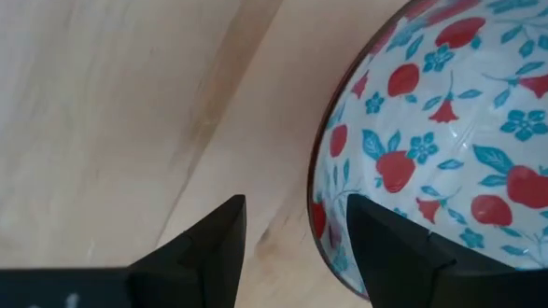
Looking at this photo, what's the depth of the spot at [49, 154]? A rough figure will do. approximately 13 centimetres
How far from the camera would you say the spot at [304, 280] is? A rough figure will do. approximately 17 centimetres
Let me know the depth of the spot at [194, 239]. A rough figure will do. approximately 7 centimetres
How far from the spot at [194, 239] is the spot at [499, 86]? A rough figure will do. approximately 14 centimetres
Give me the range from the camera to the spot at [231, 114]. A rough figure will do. approximately 13 centimetres
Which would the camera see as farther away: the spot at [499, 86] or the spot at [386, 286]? the spot at [499, 86]
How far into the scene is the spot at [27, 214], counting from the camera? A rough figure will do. approximately 13 centimetres
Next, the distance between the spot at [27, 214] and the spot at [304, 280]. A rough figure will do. approximately 14 centimetres
